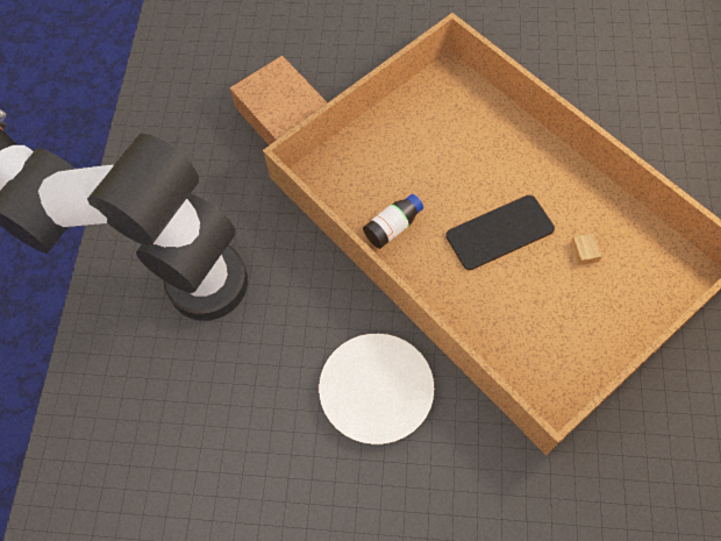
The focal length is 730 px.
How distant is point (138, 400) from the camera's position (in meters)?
1.033

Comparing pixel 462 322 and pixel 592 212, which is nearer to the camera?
pixel 462 322

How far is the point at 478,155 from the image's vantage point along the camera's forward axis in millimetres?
1192

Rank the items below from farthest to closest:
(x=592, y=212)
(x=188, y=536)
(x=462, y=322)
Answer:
1. (x=592, y=212)
2. (x=462, y=322)
3. (x=188, y=536)

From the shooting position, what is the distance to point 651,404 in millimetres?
1005

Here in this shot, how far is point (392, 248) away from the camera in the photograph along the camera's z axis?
1.123 meters

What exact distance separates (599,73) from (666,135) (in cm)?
15.7

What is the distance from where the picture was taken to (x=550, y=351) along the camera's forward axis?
104.0 centimetres

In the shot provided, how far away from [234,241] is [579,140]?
562 millimetres

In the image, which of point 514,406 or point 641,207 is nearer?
point 514,406

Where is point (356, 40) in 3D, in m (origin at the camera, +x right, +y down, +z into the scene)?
(-0.007, -0.406, 1.314)

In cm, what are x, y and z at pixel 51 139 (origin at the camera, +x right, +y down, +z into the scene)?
(-95.8, -40.7, 227.4)

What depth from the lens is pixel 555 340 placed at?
104.8 centimetres

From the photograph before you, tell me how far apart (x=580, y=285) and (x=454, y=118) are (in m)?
0.352

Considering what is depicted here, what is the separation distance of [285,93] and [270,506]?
0.647 metres

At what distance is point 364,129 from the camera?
122.4cm

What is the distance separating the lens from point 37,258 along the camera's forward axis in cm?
208.7

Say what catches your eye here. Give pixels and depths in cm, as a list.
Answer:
- block (586, 249): 109.0 cm
- bottle (392, 220): 109.7 cm
- box (276, 99): 119.7 cm
- plate (376, 389): 102.4 cm
